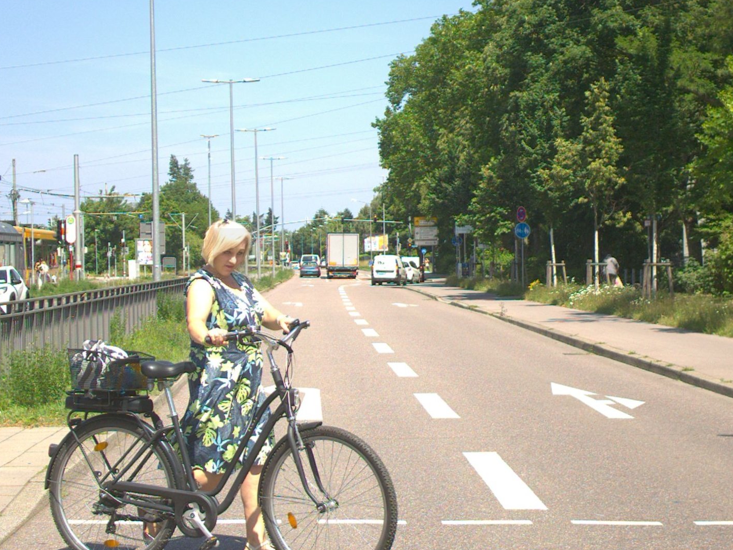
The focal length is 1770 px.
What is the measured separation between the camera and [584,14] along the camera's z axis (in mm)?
62209

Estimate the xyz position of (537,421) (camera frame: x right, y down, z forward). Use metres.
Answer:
(1.58, 1.34, 16.42)

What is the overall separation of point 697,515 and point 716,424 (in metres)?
5.86

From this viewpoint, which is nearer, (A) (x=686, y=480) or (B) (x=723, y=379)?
(A) (x=686, y=480)

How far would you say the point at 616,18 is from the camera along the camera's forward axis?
193 feet

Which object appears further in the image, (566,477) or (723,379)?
(723,379)

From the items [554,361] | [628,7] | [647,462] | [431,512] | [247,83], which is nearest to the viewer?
[431,512]

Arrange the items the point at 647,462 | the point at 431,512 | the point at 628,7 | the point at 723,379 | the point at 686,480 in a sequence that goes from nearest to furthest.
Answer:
the point at 431,512, the point at 686,480, the point at 647,462, the point at 723,379, the point at 628,7

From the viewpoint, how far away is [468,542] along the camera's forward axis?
9.42 meters

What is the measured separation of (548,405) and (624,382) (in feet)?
11.7

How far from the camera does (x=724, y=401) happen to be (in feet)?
61.3

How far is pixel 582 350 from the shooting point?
29.1 meters

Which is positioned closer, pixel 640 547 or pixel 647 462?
pixel 640 547

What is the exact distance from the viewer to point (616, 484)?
38.9 ft

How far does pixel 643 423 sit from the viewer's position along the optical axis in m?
16.3

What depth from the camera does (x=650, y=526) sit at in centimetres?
1002

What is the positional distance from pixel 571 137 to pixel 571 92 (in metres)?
1.52

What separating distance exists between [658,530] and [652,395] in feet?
32.4

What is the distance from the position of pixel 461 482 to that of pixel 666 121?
30.3m

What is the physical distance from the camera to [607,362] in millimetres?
26047

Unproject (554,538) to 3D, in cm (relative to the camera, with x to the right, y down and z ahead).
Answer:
(101, 141, 951)

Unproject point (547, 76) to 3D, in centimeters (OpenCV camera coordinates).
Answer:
(613, -669, 6013)

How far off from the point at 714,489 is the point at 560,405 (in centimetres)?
663
